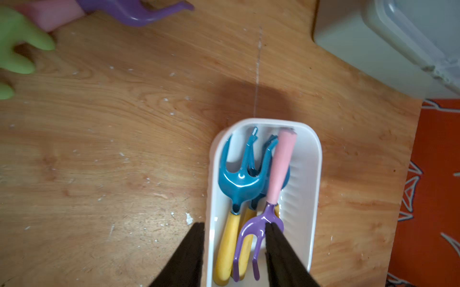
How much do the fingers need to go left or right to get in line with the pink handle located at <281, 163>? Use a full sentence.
The sideways correction needed to align the end effector with the pink handle located at <281, 163> is 7.1 cm to the right.

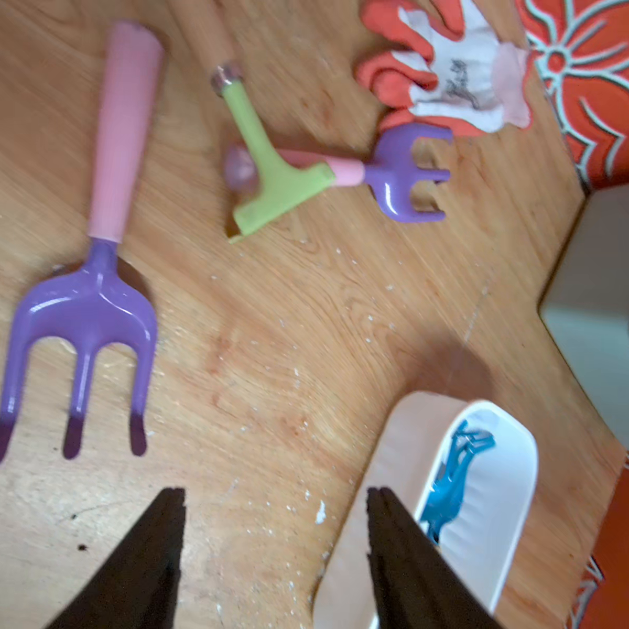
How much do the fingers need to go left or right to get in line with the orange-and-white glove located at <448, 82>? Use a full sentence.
The sideways correction needed to align the end effector with the orange-and-white glove located at <448, 82> is 15.2 cm to the right.

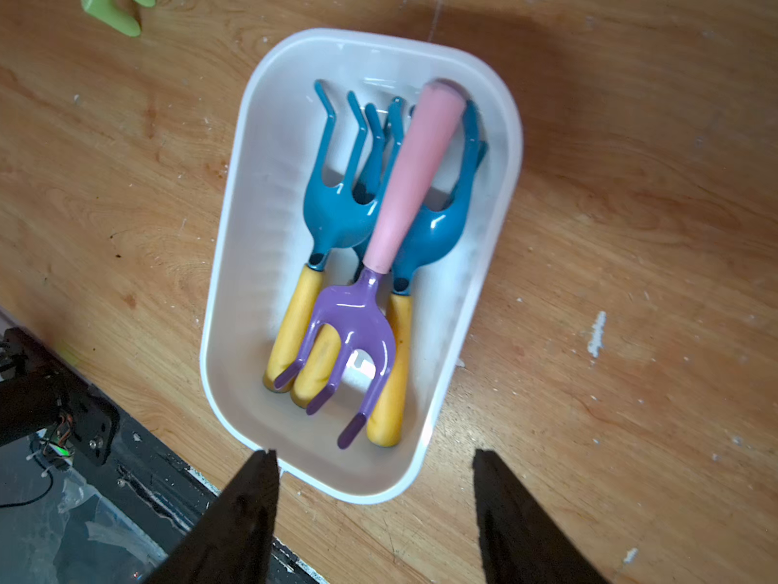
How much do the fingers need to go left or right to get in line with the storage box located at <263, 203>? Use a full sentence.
The sideways correction needed to align the end effector with the storage box located at <263, 203> is 8.6 cm to the left.

